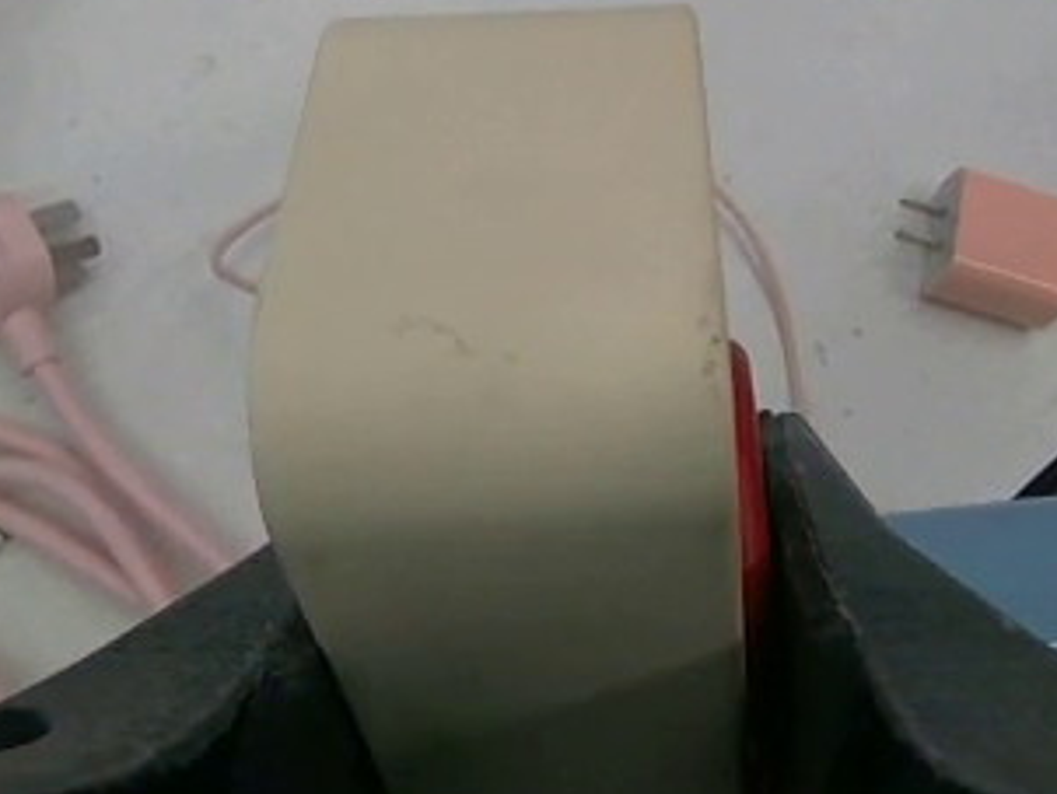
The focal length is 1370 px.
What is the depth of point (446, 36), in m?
0.098
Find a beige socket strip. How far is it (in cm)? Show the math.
Pixel: (491, 330)
Edges: (274, 540), (735, 521)
Size in the image = √((735 - 274)² + (540 - 521)²) = 461 px
Real size ≈ 2.8 cm
Depth = focal length · real size / size in the image = 1370 · 2.8 / 461 = 8.3 cm
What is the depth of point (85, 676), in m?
0.082
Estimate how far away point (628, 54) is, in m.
0.097
